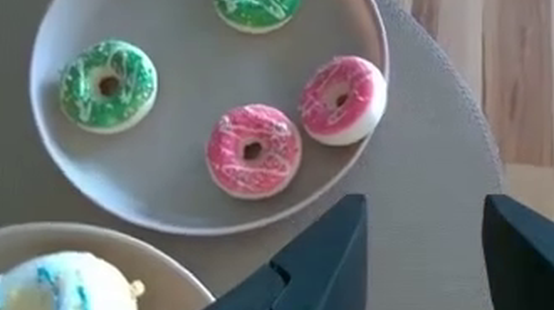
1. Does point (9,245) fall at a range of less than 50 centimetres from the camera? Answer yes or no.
yes
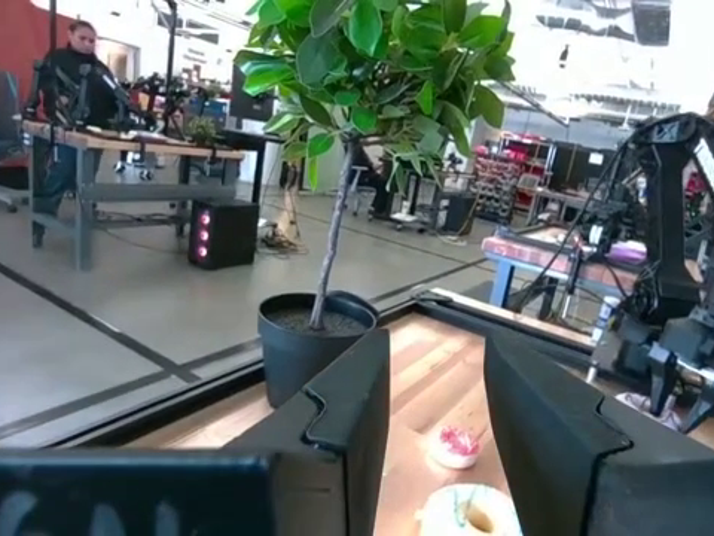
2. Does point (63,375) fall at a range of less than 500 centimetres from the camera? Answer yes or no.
yes
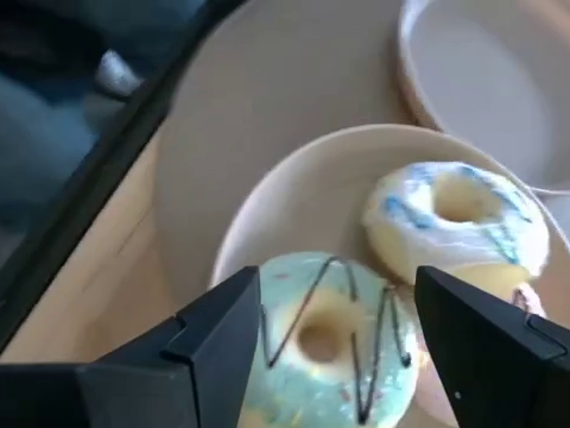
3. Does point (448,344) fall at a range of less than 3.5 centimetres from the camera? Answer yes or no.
no
